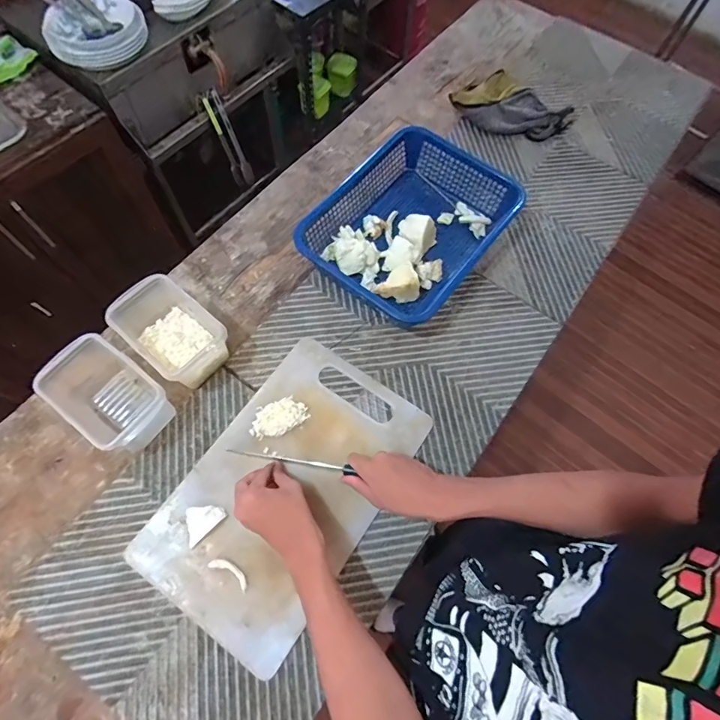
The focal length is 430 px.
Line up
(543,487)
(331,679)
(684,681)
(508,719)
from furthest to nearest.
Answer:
1. (543,487)
2. (331,679)
3. (508,719)
4. (684,681)

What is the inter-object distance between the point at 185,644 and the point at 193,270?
1.826 feet

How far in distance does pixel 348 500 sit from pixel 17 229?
1033mm

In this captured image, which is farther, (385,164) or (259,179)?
(259,179)

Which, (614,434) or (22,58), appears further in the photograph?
(614,434)

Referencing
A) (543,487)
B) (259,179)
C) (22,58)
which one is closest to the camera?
(543,487)

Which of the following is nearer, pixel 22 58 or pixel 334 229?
pixel 334 229

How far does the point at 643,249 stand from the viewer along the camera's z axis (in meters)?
2.040

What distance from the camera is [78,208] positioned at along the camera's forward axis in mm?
1062

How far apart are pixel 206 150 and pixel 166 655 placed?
138.0cm

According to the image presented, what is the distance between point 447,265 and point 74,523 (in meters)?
0.695

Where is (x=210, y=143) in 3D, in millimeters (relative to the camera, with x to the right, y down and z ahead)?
(-482, -696, 1370)

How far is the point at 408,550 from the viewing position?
58.3 centimetres

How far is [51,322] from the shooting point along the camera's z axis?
122.8 cm

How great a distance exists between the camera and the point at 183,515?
22.76 inches

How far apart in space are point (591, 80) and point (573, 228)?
42.9 cm

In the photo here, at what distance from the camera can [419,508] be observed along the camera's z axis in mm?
513

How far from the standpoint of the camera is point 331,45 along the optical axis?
5.425 ft

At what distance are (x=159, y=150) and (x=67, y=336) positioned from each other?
60.4cm

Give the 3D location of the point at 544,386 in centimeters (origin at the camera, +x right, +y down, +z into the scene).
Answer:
(72.1, 10.4, 166.0)

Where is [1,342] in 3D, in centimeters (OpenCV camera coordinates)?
(-97.6, -4.8, 115.7)

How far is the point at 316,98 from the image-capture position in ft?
4.750

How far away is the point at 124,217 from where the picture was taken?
1.130 metres
